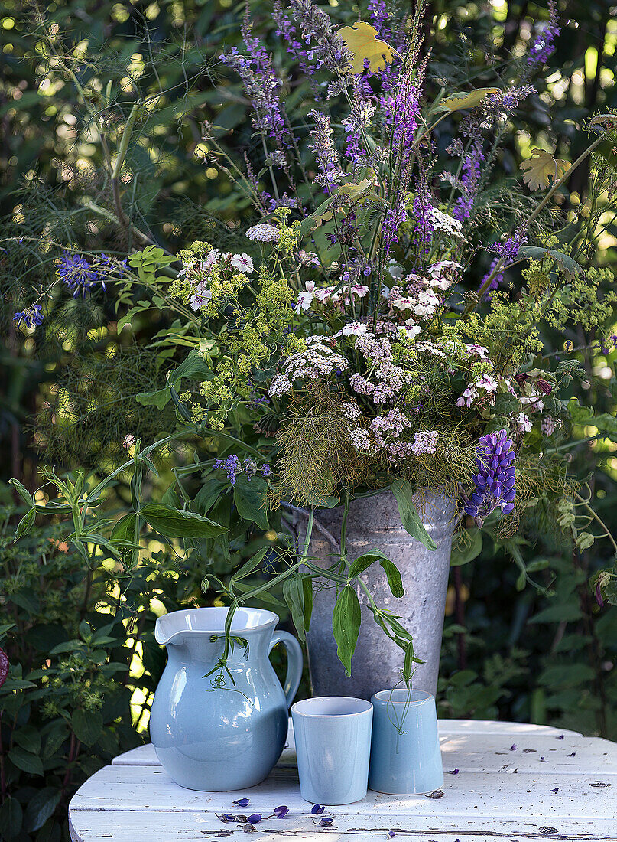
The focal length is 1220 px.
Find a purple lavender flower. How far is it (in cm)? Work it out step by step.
Position in the image: (260, 86)
Edge pixels: (243, 24), (281, 148)
Size in pixels = √((281 − 243)² + (148 − 24)²) = 130 px
Physical size ≈ 13.4 cm
Distance = focal length × physical size ÷ size in pixels = 1220 × 13.4 ÷ 130 = 125.8 cm
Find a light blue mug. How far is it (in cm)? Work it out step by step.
Position in the image: (332, 748)
Edge pixels: (332, 696), (332, 803)
Size in pixels = 803 − 696 = 107 px
Physical size ≈ 10.0 cm
Distance = focal length × physical size ÷ size in pixels = 1220 × 10.0 ÷ 107 = 114.0 cm
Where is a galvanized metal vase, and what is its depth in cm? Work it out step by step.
Position in the image: (409, 607)
Edge pixels: (359, 696), (420, 496)
Size in pixels = √((420 − 359)² + (696 − 496)²) = 209 px
Physical size ≈ 20.9 cm
Distance = focal length × physical size ÷ size in pixels = 1220 × 20.9 ÷ 209 = 122.0 cm
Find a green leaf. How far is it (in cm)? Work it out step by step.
Position in the image: (346, 624)
Edge pixels: (345, 673), (347, 584)
Size in pixels = √((347 − 345)² + (673 − 584)²) = 89 px
Physical size ≈ 8.1 cm
Distance = focal length × physical size ÷ size in pixels = 1220 × 8.1 ÷ 89 = 111.0 cm
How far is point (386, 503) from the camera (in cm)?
120.0
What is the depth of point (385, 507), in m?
1.20
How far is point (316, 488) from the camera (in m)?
1.14
